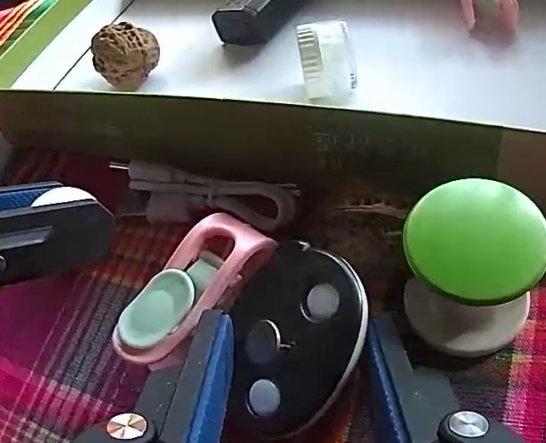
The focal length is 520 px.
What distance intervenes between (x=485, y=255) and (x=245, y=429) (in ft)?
0.217

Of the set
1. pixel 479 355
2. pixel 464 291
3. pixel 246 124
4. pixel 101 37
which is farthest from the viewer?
pixel 101 37

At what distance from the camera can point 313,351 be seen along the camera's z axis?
110 millimetres

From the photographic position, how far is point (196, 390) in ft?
0.295

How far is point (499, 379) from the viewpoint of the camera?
0.381 feet

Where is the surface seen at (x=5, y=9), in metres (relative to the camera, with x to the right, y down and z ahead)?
(-0.207, -0.159, 0.337)

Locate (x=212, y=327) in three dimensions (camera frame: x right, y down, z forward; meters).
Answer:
(-0.013, 0.023, 0.111)

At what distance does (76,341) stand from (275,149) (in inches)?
3.34

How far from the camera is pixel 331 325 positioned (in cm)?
11.0

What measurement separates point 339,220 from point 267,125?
35 millimetres

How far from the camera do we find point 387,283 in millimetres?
135

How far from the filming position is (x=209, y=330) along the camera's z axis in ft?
0.362

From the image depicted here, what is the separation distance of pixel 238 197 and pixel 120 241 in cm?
4.3

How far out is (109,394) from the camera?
0.451ft

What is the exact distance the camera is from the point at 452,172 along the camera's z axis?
135 mm

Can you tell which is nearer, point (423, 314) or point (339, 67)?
point (423, 314)

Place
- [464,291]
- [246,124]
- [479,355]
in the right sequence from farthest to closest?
[246,124]
[479,355]
[464,291]

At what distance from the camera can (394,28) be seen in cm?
20.5

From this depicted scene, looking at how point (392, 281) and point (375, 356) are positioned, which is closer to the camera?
point (375, 356)

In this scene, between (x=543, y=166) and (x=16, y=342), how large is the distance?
6.58 inches

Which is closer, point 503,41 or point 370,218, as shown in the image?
point 370,218

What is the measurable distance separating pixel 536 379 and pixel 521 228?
40 millimetres

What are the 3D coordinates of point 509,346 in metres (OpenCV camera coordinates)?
(0.060, 0.032, 0.120)
